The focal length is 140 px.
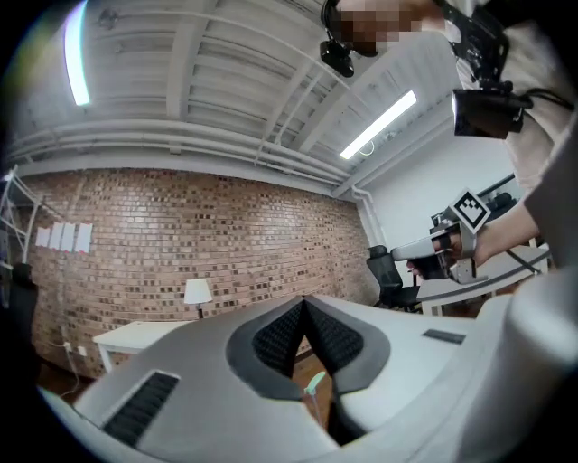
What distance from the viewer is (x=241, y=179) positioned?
1632mm

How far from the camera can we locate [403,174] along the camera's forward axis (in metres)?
1.996

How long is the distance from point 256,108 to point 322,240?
6.436 ft

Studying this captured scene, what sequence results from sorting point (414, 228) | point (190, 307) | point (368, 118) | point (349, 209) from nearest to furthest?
point (190, 307)
point (368, 118)
point (414, 228)
point (349, 209)

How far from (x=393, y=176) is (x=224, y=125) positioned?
2892 millimetres

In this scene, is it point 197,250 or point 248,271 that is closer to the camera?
point 197,250

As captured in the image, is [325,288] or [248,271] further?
[325,288]

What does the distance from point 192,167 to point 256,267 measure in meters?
1.381

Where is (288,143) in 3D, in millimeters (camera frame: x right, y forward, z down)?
(-93, 1860, -1305)

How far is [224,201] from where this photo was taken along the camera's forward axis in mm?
1413

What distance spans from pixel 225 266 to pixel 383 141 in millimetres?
3027

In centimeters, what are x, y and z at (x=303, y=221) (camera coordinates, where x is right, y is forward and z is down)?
(13.3, 193.9, -11.8)

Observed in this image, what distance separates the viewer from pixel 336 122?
1.593 meters

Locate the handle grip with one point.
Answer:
(312, 384)

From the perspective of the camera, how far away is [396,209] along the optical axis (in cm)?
214.1

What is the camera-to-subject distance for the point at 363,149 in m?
2.097

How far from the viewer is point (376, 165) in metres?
1.880

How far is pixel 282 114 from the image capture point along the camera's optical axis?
138.8 cm
